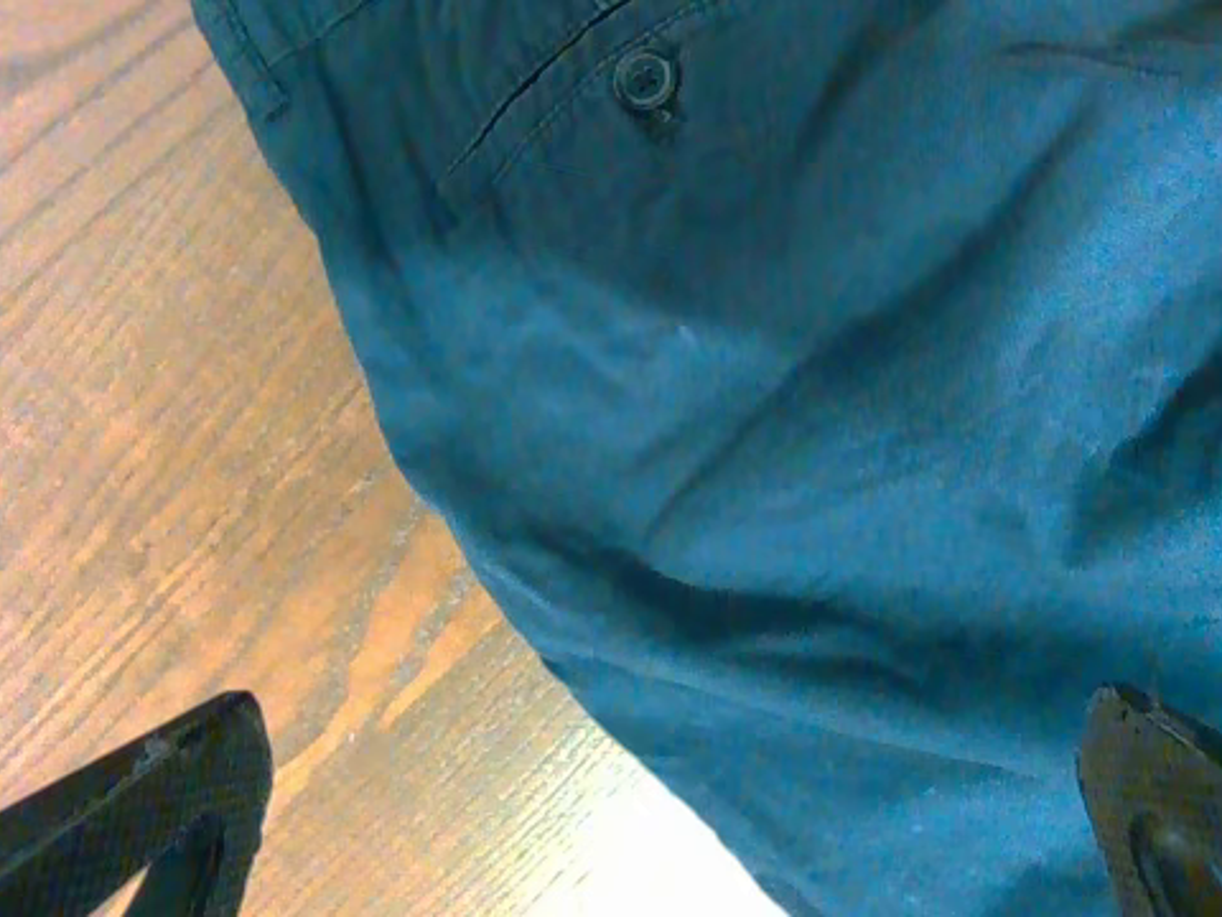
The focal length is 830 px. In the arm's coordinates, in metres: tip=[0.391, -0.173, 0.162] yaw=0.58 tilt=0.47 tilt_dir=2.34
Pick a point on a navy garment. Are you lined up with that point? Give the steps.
Navy garment: pixel (920, 319)
Going straight down, the gripper lands at: (710, 606)
Error right in the image: about 0.046 m
Error up in the image: about 0.069 m
Image right, in the arm's axes = (cos(yaw), sin(yaw)) = (cos(0.58), sin(0.58)) = (0.836, 0.548)
Image up, in the arm's axes = (-sin(yaw), cos(yaw)) = (-0.548, 0.836)
Move = error right * image right + error up * image up = 0.046 * (0.836, 0.548) + 0.069 * (-0.548, 0.836) = (0.001, 0.083) m
New position = tip + move = (0.391, -0.173) + (0.001, 0.083) = (0.392, -0.090) m
Distance to move = sqrt(0.001^2 + 0.083^2) = 0.083 m
Lined up (within 0.02 m)? 0.083 >= 0.02, so no
